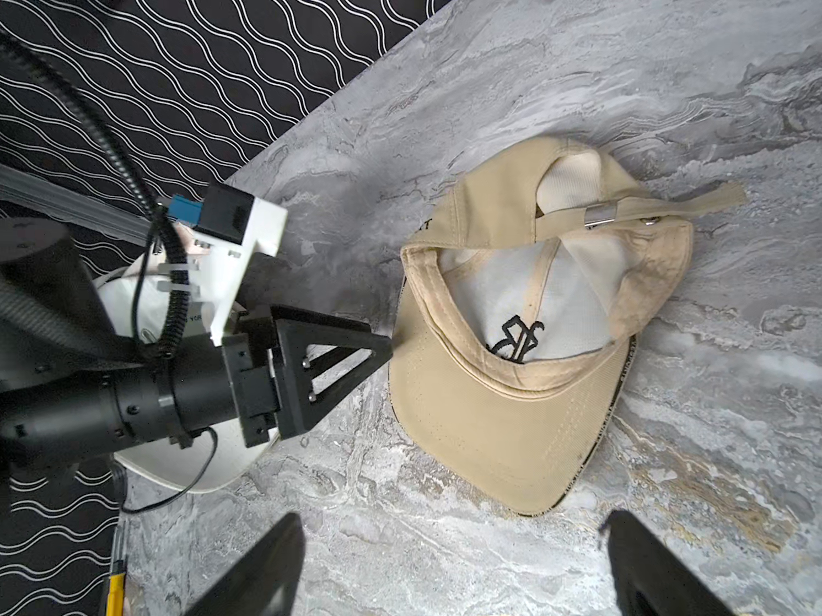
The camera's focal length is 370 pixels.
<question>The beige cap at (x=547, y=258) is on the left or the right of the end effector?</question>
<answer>Right</answer>
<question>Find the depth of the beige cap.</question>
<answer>31.0 centimetres</answer>
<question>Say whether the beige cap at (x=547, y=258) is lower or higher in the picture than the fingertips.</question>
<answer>Higher</answer>
